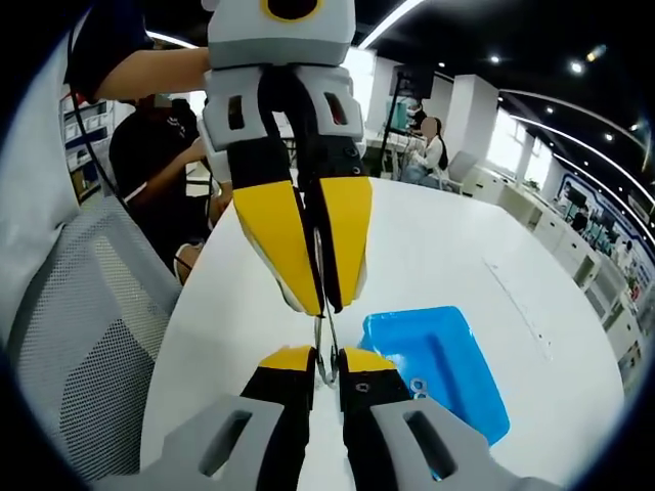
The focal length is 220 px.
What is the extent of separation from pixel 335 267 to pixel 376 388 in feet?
0.158

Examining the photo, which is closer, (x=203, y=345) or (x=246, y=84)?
(x=246, y=84)

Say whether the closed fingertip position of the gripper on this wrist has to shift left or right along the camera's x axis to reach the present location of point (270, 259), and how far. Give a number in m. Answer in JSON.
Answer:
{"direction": "left", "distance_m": 0.022}

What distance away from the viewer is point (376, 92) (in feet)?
10.856

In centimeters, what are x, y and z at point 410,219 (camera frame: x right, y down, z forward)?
(20.1, -7.6, 50.5)

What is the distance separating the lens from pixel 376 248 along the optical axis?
0.383 meters

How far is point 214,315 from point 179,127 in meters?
0.806

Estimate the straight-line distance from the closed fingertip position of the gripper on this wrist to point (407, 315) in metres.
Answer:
0.109

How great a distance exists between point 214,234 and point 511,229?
38.30 inches

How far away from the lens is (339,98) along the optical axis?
0.288ft

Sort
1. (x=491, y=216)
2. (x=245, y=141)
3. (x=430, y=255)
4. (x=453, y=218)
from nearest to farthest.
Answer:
(x=245, y=141), (x=430, y=255), (x=453, y=218), (x=491, y=216)

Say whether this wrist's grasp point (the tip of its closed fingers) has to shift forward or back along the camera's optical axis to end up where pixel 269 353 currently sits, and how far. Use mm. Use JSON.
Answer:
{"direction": "forward", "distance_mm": 76}

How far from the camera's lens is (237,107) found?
0.240 ft

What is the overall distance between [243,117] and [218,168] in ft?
0.078

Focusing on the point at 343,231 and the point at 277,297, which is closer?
the point at 343,231

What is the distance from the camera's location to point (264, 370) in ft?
0.247

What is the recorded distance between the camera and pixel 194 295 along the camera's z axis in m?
0.240

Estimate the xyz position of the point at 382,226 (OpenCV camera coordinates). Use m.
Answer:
(0.113, -0.051, 0.451)

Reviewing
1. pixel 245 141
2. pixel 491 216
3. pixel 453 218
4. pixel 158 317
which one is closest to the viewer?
pixel 245 141

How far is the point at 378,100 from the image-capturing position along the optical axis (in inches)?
133.97

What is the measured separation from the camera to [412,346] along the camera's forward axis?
225 millimetres

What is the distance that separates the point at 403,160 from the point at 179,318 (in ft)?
7.899

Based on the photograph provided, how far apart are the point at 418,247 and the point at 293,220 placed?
38.8cm

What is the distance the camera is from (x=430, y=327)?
22.8 centimetres

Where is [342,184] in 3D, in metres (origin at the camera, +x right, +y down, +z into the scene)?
(0.005, -0.024, 0.075)

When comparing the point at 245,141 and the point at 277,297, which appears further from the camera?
the point at 277,297

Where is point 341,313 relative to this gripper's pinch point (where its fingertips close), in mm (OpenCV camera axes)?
(11, 17, 134)
